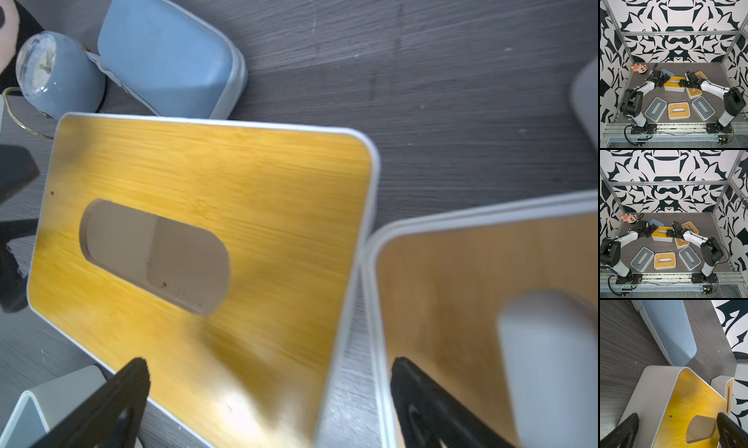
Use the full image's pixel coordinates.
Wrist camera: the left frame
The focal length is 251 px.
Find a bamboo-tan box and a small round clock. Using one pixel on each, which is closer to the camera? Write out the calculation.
Bamboo-tan box: pixel (472, 271), depth ~ 9.9 cm
Small round clock: pixel (52, 74), depth ~ 26.5 cm
Depths: 9.9 < 26.5
Closer to the camera: bamboo-tan box
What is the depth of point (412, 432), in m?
0.081
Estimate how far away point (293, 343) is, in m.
0.092
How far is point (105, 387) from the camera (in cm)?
7.6
